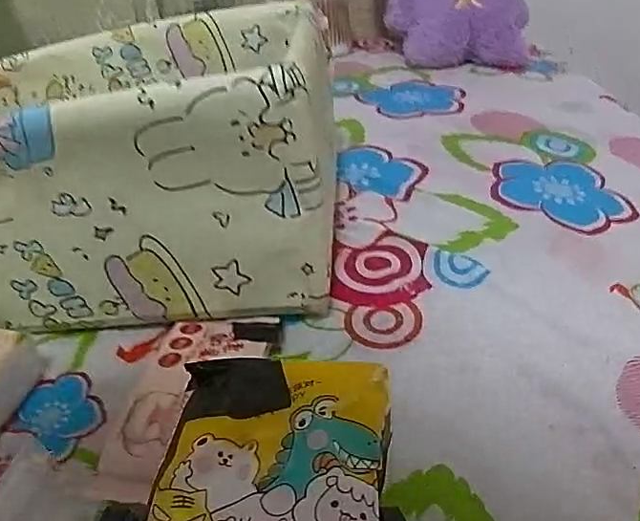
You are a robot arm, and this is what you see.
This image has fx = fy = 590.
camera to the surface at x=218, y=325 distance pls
It's 22.1cm away.
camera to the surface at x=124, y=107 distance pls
It's 17.3cm away.
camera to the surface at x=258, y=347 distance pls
It's 20.3cm away.
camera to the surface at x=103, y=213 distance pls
It's 19.7cm away.
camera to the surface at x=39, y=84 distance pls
It's 31.1cm away.
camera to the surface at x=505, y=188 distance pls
It's 30.3cm away.
